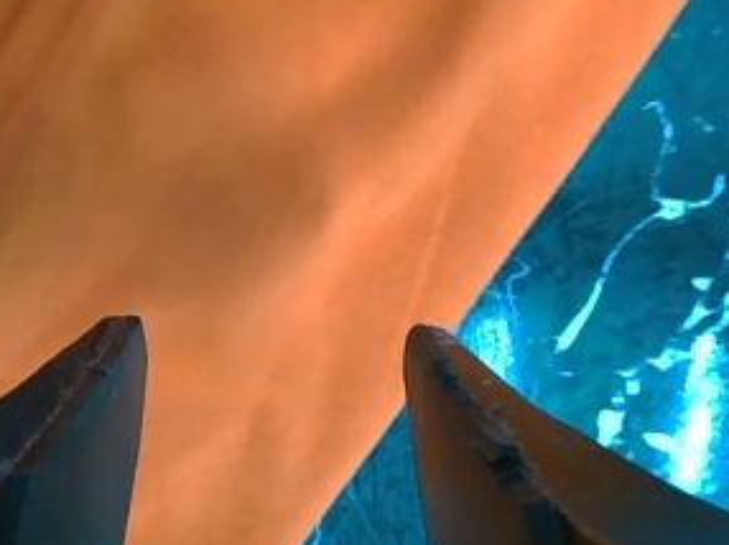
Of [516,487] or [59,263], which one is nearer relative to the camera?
[516,487]

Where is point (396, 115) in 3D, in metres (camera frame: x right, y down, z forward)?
(0.005, -0.027, 0.170)

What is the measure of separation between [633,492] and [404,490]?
5.71 inches

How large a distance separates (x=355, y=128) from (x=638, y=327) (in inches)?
3.80

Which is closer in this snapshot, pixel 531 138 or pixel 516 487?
pixel 516 487

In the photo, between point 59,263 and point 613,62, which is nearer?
point 59,263

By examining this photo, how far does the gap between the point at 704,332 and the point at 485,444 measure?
155 millimetres

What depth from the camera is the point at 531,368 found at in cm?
22.5

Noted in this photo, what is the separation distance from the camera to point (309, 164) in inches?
6.65

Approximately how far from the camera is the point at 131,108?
15.3 cm

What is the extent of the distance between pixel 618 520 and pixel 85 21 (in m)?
0.104

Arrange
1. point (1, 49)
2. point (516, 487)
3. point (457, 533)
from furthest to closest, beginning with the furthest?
point (1, 49), point (457, 533), point (516, 487)

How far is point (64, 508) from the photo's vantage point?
9.9 cm

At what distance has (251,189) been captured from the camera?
168mm

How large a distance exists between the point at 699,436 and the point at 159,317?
0.508 feet

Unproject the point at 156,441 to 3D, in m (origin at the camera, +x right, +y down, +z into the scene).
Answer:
(-0.039, 0.031, 0.184)

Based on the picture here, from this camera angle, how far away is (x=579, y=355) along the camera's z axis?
229 millimetres

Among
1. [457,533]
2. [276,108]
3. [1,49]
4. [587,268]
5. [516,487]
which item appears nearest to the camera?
[516,487]

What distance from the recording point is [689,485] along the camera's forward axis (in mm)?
272

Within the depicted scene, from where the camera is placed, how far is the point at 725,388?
25.7cm

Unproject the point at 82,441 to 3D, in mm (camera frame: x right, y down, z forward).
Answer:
(-31, 18, 107)

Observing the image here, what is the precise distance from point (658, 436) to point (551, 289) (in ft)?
0.214

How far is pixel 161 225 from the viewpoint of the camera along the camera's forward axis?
6.49 inches
